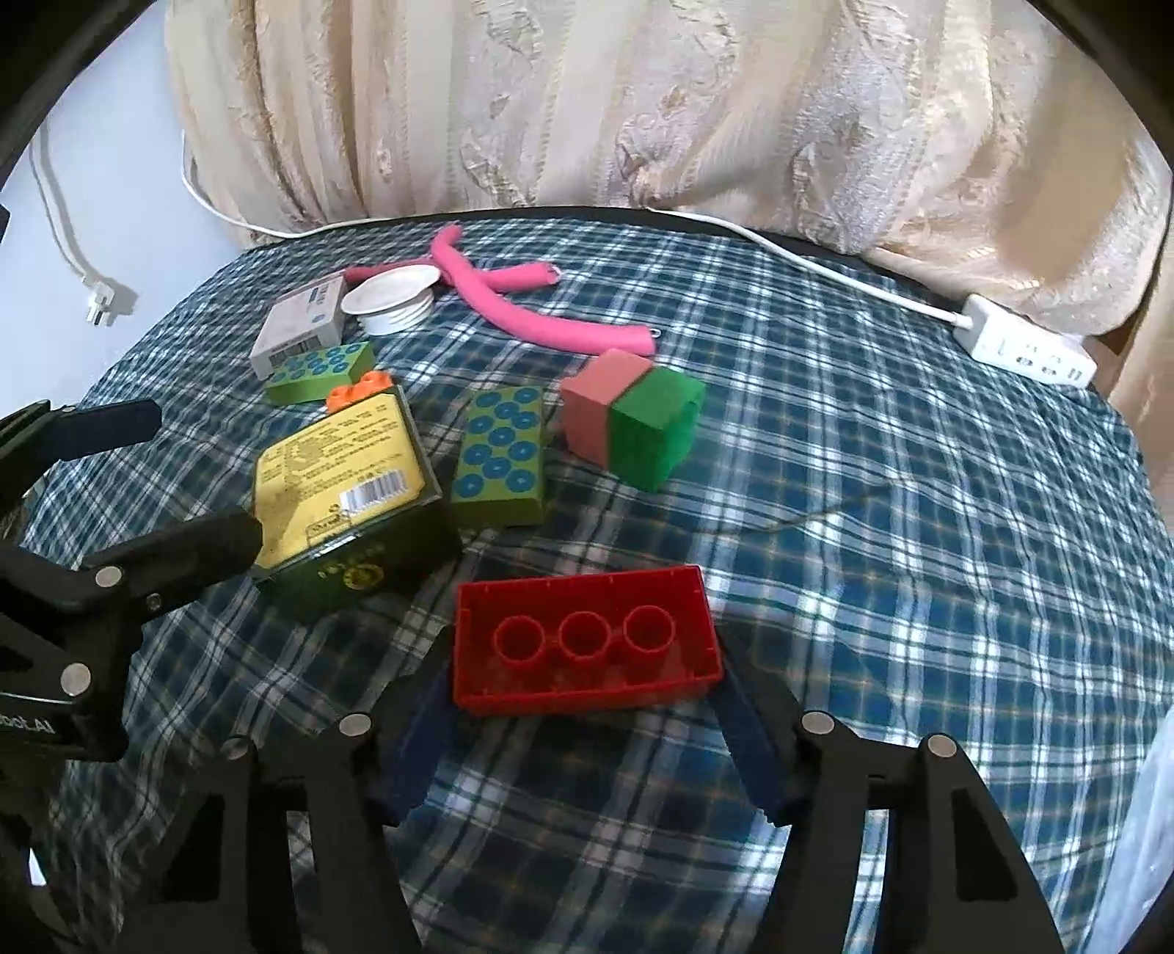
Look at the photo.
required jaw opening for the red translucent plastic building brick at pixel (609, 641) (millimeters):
33
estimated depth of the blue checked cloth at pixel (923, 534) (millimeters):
144
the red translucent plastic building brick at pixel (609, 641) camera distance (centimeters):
10
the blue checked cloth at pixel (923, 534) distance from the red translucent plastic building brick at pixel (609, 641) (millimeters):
137
